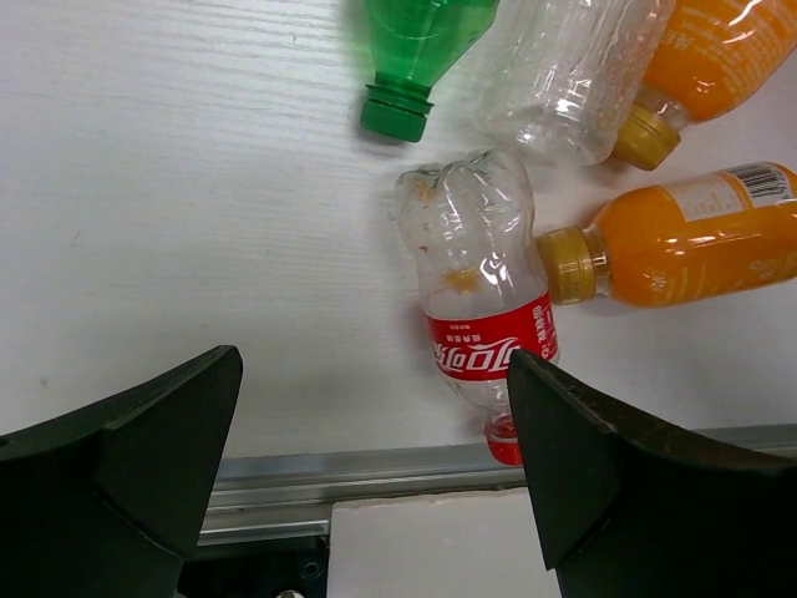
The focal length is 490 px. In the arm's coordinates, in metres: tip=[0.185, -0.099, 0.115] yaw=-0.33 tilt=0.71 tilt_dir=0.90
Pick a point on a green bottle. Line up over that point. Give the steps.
Green bottle: pixel (419, 36)
Spot straight below the gripper: (324, 291)
Offset right in the image: about 0.038 m
Offset up in the image: about 0.112 m
Image right, in the arm's axes = (cos(yaw), sin(yaw)) = (cos(-0.33), sin(-0.33)) = (0.946, -0.324)
Image up, in the arm's axes = (-sin(yaw), cos(yaw)) = (0.324, 0.946)
Move = offset right * image right + offset up * image up = 0.038 * (0.946, -0.324) + 0.112 * (0.324, 0.946) = (0.072, 0.094) m
Target = tip + move = (0.185, -0.099) + (0.072, 0.094) = (0.257, -0.005) m
Distance to move = sqrt(0.072^2 + 0.094^2) = 0.118 m
Lined up before moving (within 0.02 m)? 0.118 >= 0.02, so no
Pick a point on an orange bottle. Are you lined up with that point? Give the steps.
Orange bottle: pixel (710, 236)
Spot straight below the gripper: (324, 291)
Offset right in the image: about 0.168 m
Offset up in the image: about 0.030 m
Image right, in the arm's axes = (cos(yaw), sin(yaw)) = (cos(-0.33), sin(-0.33)) = (0.946, -0.324)
Image up, in the arm's axes = (-sin(yaw), cos(yaw)) = (0.324, 0.946)
Move = offset right * image right + offset up * image up = 0.168 * (0.946, -0.324) + 0.030 * (0.324, 0.946) = (0.169, -0.026) m
Target = tip + move = (0.185, -0.099) + (0.169, -0.026) = (0.354, -0.125) m
Distance to move = sqrt(0.169^2 + (-0.026)^2) = 0.171 m
Lined up (within 0.02 m)? 0.171 >= 0.02, so no
